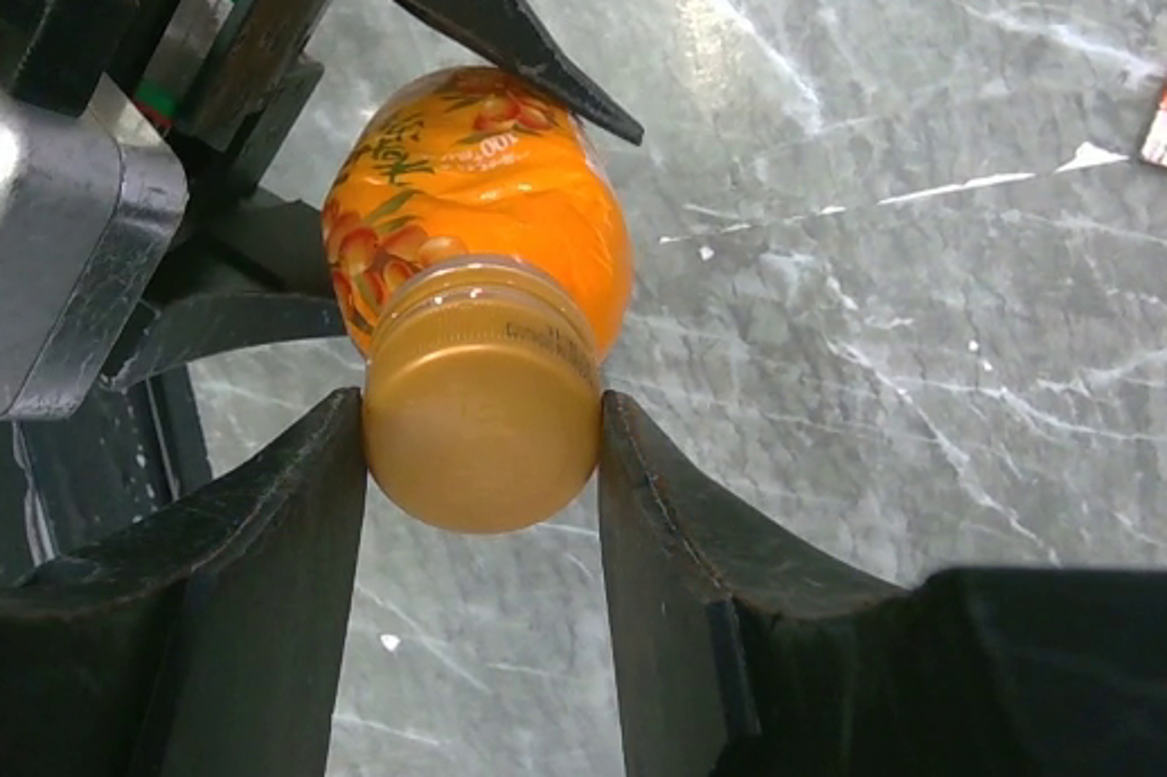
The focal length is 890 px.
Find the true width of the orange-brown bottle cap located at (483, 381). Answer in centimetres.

Approximately 3.5 centimetres.

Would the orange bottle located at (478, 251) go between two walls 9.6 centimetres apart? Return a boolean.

True

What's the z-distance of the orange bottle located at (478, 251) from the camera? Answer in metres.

Approximately 0.162 metres.

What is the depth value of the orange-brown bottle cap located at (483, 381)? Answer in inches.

Approximately 5.2 inches.

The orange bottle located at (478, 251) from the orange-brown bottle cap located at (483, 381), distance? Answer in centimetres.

Approximately 3.7 centimetres.

